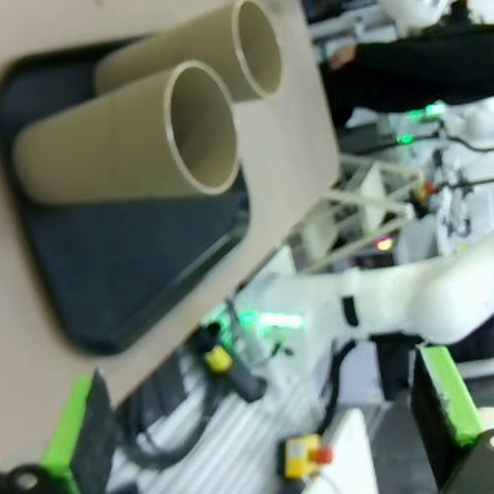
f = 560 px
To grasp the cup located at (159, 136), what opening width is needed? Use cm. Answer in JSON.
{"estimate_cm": 7.4}

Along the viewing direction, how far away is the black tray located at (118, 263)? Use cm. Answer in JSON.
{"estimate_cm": 49.9}

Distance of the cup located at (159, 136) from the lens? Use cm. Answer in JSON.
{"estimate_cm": 32.7}

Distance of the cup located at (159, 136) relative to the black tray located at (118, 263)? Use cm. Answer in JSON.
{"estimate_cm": 20.9}

